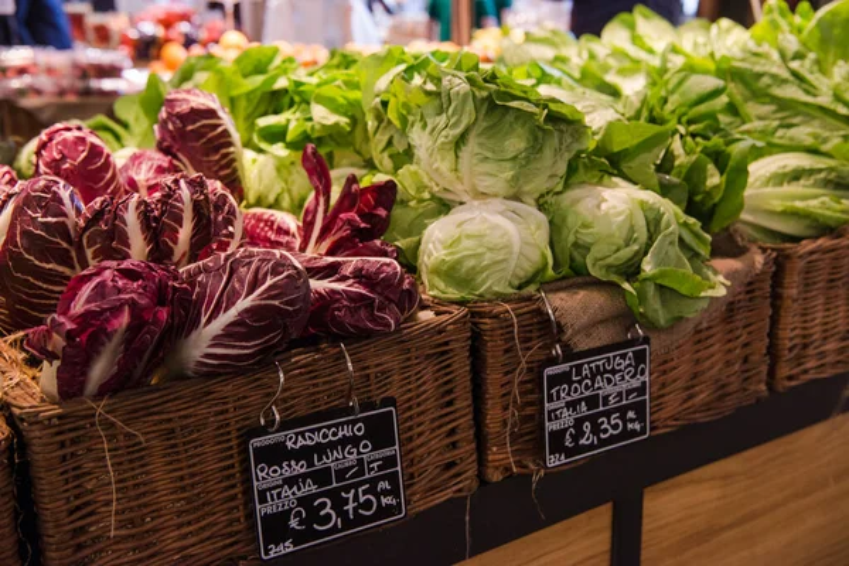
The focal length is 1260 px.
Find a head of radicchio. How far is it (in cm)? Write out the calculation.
Location: (163, 224)
Edges: (79, 238), (241, 212)
Apparent span = sqrt((241 - 79)^2 + (238 - 212)^2) = 164 px
Real span: about 17.3 cm
Depth = focal length * real span / apparent span = 1260 * 17.3 / 164 = 132.9 cm
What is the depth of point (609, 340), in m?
1.502
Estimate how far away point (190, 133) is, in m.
1.641
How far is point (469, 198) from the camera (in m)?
1.527
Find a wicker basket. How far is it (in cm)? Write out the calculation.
Location: (674, 374)
Edges: (476, 394), (764, 348)
Apparent span = sqrt((764 - 476)^2 + (394 - 348)^2) = 292 px
Real span: about 35.1 cm
Depth = focal length * real span / apparent span = 1260 * 35.1 / 292 = 151.5 cm
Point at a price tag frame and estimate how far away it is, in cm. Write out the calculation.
Location: (312, 425)
Edges: (255, 522), (396, 408)
Apparent span = sqrt((396 - 255)^2 + (522 - 408)^2) = 181 px
Real span: about 19.1 cm
Depth = focal length * real span / apparent span = 1260 * 19.1 / 181 = 133.0 cm
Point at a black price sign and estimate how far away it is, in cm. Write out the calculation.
Location: (326, 477)
Edges: (256, 522), (396, 432)
Apparent span = sqrt((396 - 256)^2 + (522 - 432)^2) = 166 px
Real span: about 17.6 cm
Depth = focal length * real span / apparent span = 1260 * 17.6 / 166 = 133.6 cm
